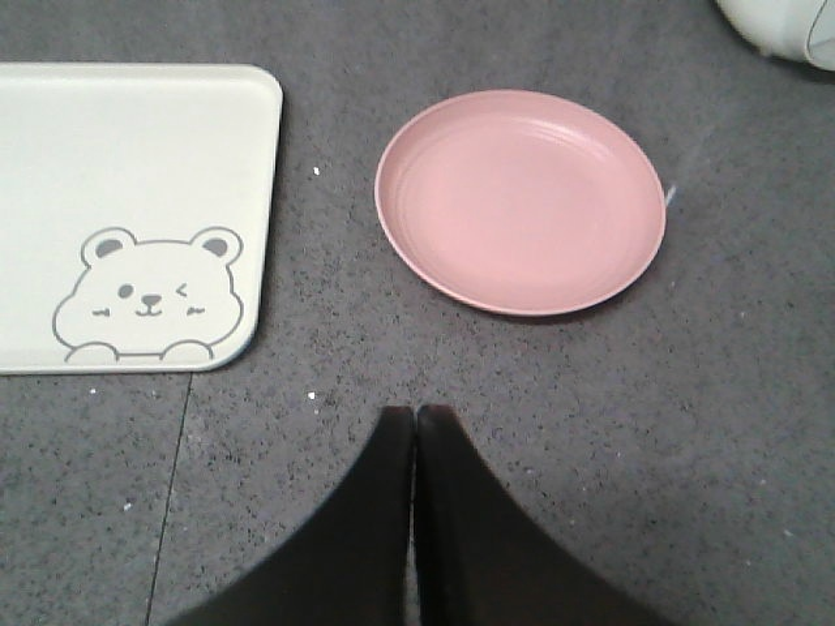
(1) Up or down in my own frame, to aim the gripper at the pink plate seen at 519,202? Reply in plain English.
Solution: To aim directly at the pink plate seen at 519,202, the end effector must shift, in its own frame, down.
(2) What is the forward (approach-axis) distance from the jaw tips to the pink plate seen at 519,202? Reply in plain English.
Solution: The gripper's remaining advance to be level with the pink plate seen at 519,202 is 0.359 m.
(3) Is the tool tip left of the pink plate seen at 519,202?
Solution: yes
